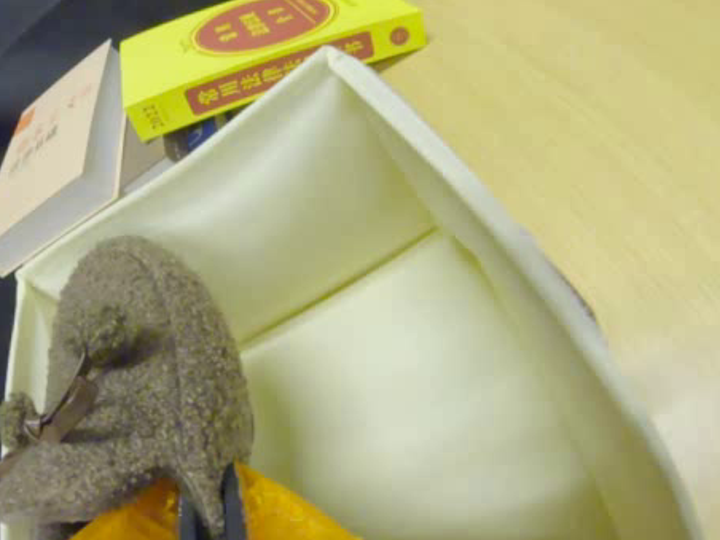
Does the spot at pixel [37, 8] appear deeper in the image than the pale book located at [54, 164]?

Yep.

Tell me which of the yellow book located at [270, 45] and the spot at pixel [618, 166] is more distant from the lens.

yellow book located at [270, 45]

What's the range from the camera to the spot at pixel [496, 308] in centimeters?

25.9

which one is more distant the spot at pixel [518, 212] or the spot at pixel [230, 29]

spot at pixel [230, 29]

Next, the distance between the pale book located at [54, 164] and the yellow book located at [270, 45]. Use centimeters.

22.2

